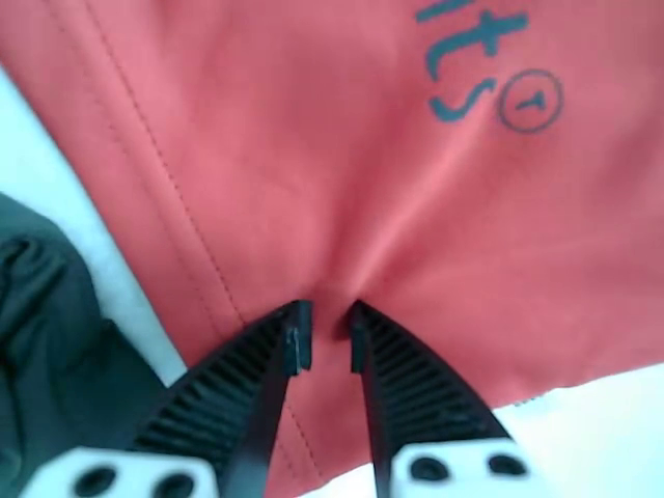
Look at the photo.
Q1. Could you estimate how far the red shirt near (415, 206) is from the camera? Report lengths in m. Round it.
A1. Around 0.11 meters.

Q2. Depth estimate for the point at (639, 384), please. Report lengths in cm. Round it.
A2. Around 13 centimeters.

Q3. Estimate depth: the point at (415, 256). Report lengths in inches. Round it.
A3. Around 4 inches.

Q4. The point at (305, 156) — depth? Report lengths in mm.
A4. Around 104 millimeters.

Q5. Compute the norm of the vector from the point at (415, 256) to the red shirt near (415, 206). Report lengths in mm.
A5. Around 13 millimeters.

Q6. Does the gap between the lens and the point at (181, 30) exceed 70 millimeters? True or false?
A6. True.

